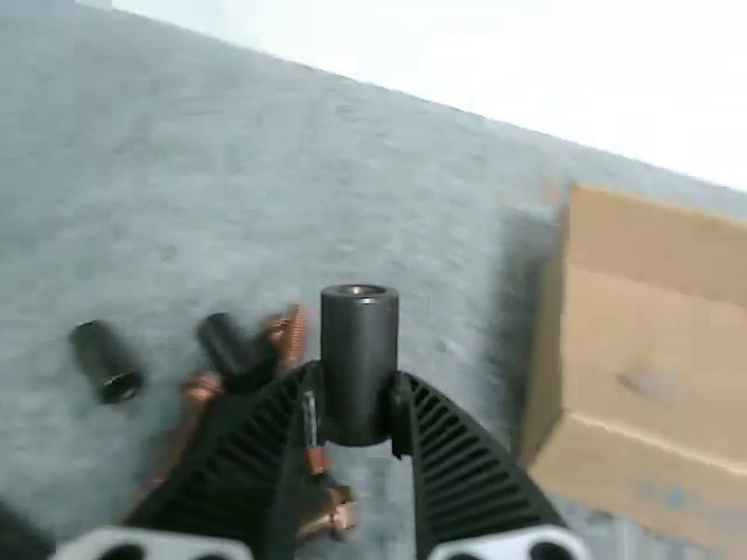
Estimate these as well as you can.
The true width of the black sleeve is 1.8 centimeters.
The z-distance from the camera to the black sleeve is 12.2 centimeters.
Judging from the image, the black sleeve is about 3.9 centimeters long.
